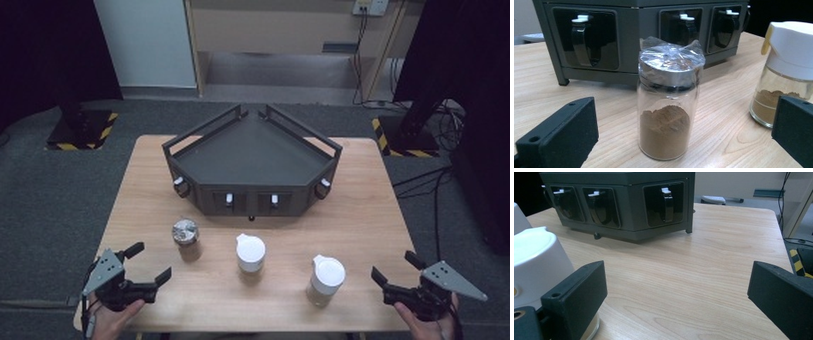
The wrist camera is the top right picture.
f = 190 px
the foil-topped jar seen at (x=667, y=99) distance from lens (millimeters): 161
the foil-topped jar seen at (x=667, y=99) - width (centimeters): 6
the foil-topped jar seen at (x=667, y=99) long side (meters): 0.12
